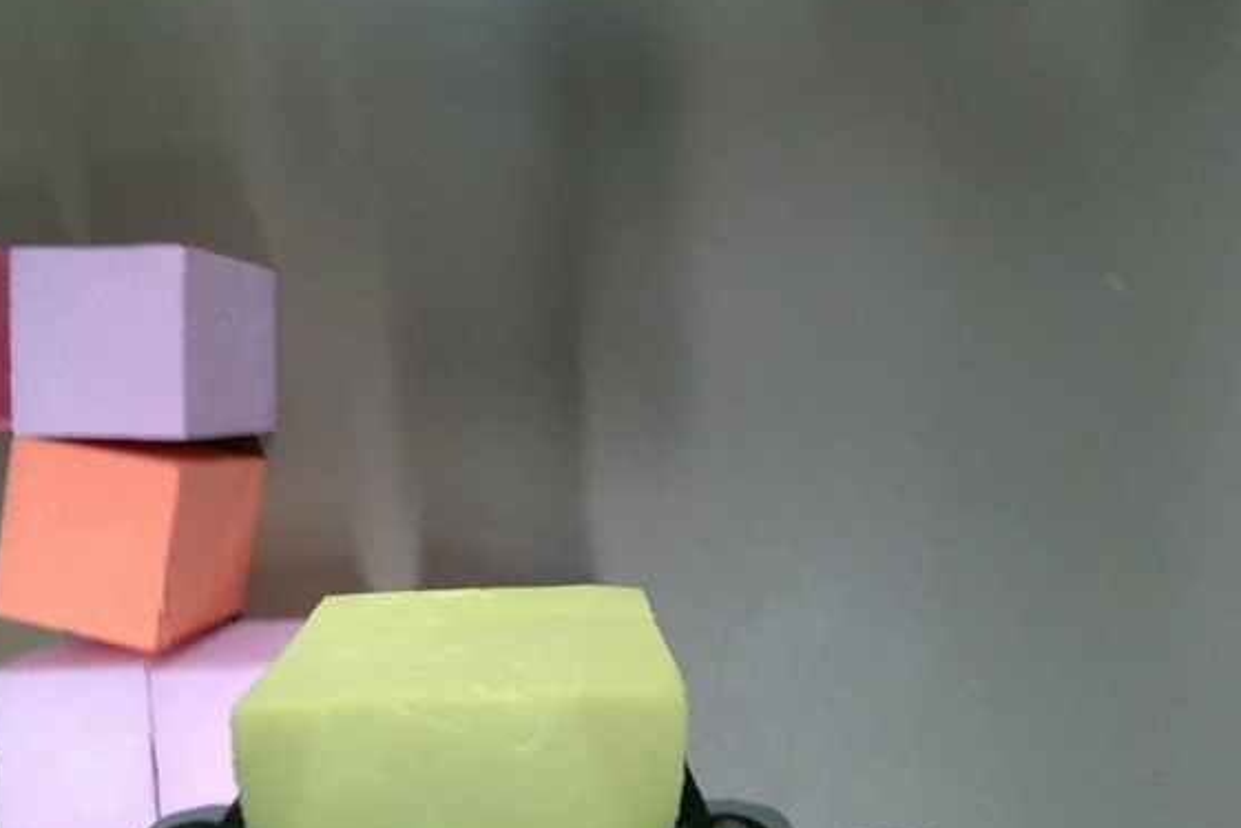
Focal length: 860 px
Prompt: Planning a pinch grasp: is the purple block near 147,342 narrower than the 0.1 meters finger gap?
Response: yes

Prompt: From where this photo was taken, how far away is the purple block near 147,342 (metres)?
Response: 0.259

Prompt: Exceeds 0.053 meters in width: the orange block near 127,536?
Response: yes

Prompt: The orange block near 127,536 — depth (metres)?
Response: 0.262

